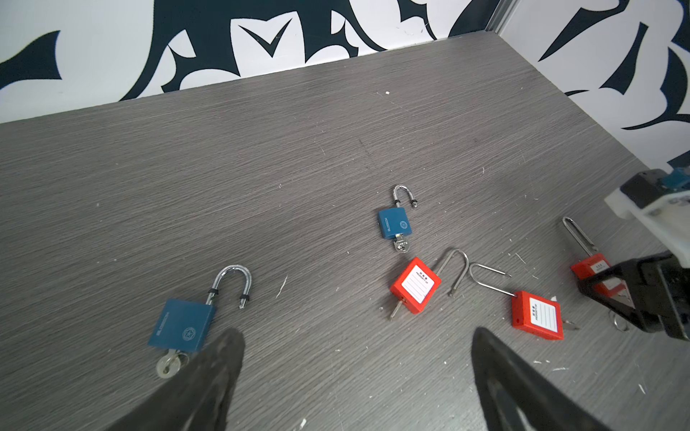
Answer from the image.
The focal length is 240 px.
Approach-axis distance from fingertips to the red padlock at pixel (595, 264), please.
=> 7.4 inches or so.
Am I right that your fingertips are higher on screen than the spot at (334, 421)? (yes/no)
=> Yes.
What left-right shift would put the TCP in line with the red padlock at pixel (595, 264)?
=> 12.7 inches right, approximately.
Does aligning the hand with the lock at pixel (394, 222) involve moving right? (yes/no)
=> Yes.
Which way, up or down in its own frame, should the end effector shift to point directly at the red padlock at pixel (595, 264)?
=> It's down.
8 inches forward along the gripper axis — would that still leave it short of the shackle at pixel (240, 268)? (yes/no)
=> No.
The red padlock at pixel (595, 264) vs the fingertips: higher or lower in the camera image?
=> The red padlock at pixel (595, 264) is higher in the camera image.
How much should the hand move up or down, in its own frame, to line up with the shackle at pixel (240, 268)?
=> The gripper should go 3.5 inches down.
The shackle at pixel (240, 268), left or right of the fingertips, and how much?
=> 4.8 inches left.
